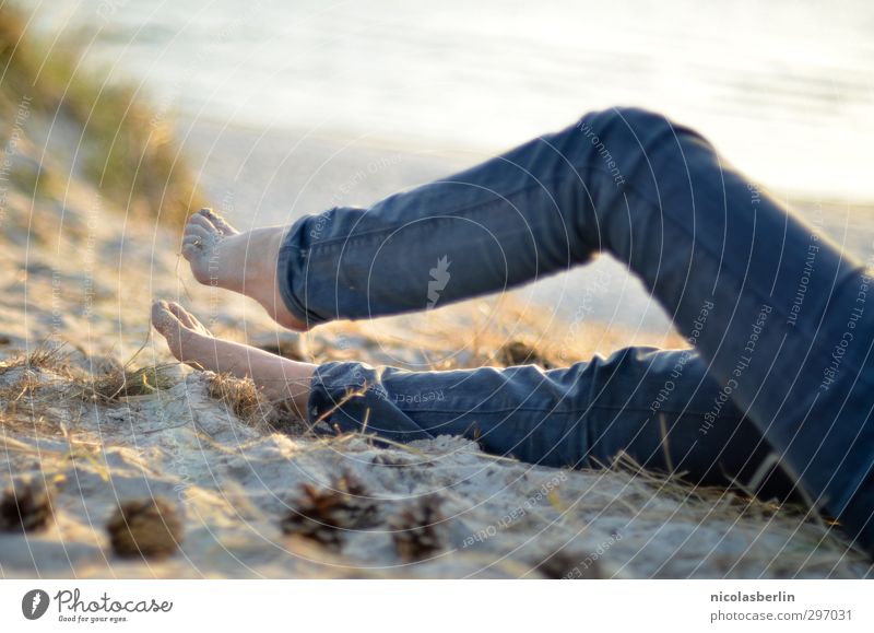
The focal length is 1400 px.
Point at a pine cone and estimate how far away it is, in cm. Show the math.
Pixel: (331, 511)
Endpoints: (280, 526), (371, 500)
Size in the image = √((371 − 280)² + (526 − 500)²) = 95 px
Physical size ≈ 8.5 cm
Distance = focal length × physical size / size in the image = 1400 × 8.5 / 95 = 125.3 cm
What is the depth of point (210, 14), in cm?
180.0
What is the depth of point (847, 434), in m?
1.190
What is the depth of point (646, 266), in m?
1.239
